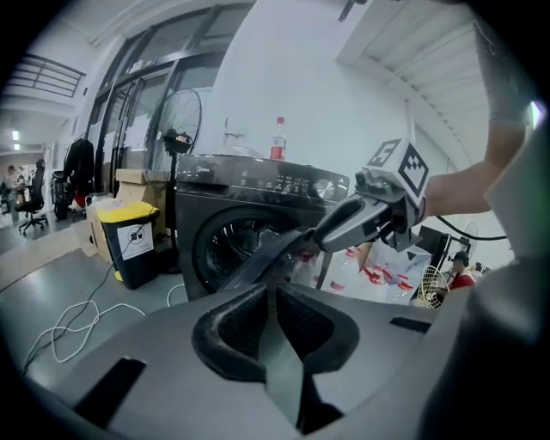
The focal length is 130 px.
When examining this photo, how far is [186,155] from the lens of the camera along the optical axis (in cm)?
35.6

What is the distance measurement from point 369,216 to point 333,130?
4.236 feet

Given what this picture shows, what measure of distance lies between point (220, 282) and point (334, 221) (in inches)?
20.70

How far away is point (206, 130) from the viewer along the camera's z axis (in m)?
0.951

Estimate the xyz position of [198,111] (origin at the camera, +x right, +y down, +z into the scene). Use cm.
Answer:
(-90.8, -131.6, 115.8)

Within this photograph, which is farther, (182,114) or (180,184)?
(182,114)

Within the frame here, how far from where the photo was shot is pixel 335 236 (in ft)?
0.501

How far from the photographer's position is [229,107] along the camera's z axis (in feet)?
3.024

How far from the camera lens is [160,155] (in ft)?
3.419

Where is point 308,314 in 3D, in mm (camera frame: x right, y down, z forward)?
(21, 60, 70)

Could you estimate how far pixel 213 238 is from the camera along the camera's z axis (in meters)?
0.454

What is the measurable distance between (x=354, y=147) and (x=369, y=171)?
1288mm

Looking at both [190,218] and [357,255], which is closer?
[190,218]

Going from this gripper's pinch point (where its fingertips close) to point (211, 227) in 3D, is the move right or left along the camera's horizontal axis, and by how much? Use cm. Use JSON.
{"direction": "left", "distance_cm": 22.3}

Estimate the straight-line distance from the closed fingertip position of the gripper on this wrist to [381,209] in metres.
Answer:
0.139

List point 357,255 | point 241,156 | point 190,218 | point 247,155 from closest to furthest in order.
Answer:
1. point 241,156
2. point 190,218
3. point 247,155
4. point 357,255

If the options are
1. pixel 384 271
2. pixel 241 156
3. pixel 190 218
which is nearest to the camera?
pixel 241 156

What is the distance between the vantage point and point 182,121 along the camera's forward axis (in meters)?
1.187

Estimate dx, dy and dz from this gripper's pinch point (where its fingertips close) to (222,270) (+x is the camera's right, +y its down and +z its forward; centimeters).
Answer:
(-23.8, 16.9, 42.1)

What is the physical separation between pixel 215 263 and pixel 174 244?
844 mm

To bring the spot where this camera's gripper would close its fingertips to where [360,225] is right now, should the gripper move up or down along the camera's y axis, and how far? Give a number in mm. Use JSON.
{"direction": "up", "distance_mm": 47}

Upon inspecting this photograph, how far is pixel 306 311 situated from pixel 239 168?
0.381m

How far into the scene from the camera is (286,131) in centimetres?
101.0

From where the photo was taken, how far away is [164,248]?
110.9cm

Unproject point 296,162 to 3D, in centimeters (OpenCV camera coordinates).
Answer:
(19.2, -50.7, 108.2)

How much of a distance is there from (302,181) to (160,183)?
56.99 inches
